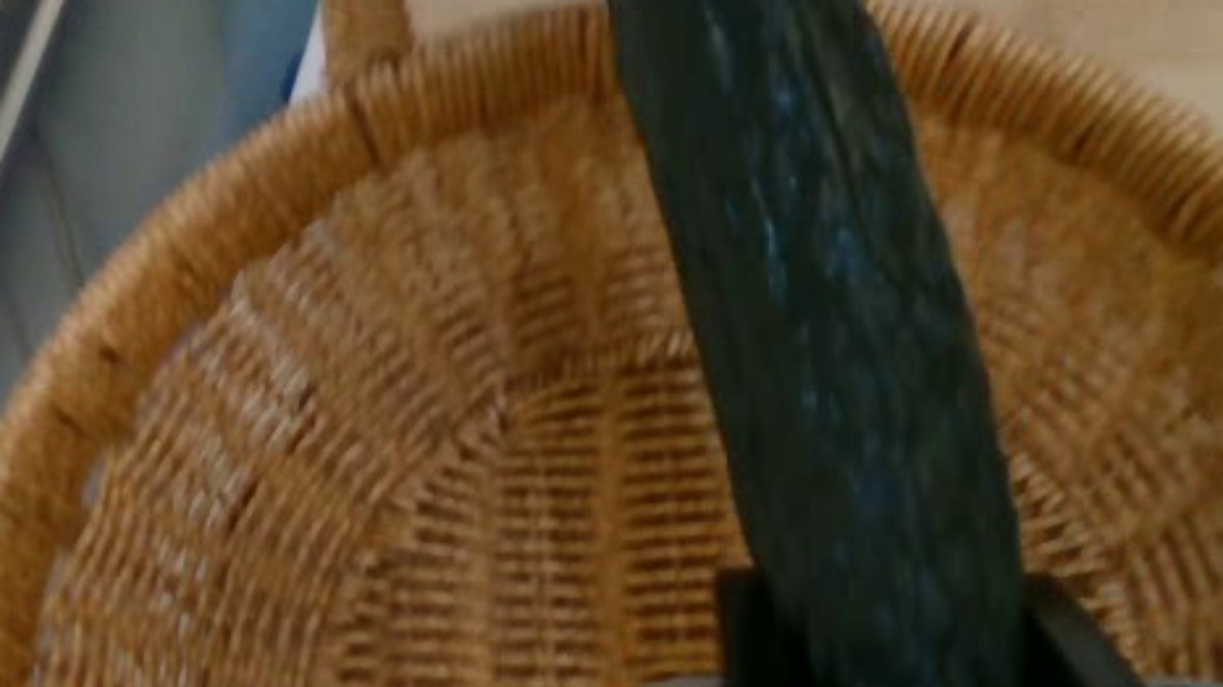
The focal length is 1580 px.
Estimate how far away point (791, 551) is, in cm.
15.9
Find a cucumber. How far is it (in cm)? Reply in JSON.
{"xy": [814, 284], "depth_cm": 15.5}
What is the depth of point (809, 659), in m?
0.157
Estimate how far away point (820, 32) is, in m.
0.157
